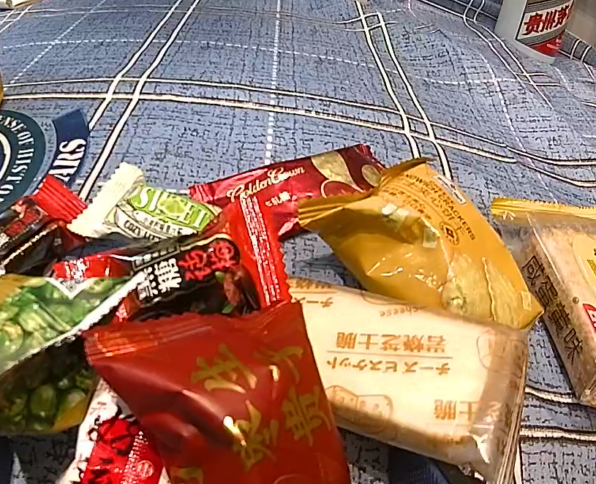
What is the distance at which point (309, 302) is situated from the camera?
0.119 metres

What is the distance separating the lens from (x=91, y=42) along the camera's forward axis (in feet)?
0.879

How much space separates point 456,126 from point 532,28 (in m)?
0.272

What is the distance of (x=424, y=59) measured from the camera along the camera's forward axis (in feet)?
1.005

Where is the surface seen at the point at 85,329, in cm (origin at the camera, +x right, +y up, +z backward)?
(-4.1, -1.7, -8.0)

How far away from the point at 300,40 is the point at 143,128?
15.5cm

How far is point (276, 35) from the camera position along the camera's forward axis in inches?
11.71

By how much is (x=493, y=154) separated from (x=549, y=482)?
0.174 meters

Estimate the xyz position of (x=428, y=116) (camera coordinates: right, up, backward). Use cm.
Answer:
(7.8, 7.3, -24.7)

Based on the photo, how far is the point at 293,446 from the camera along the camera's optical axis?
0.249 feet

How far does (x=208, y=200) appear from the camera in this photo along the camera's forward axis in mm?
157

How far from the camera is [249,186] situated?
163 millimetres

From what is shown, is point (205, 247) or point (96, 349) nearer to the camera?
point (96, 349)

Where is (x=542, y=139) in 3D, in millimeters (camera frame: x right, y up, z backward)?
(164, 71, -261)

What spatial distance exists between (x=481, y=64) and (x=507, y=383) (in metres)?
0.267

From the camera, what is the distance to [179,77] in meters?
0.234

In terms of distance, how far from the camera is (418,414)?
0.092m

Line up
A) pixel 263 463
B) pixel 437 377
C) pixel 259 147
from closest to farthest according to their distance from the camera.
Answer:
pixel 263 463 < pixel 437 377 < pixel 259 147

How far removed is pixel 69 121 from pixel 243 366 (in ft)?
0.568

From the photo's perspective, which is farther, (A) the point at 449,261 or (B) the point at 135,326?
(A) the point at 449,261

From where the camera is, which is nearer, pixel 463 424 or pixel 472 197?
pixel 463 424

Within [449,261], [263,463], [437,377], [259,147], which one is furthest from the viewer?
[259,147]

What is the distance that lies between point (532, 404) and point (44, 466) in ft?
0.491
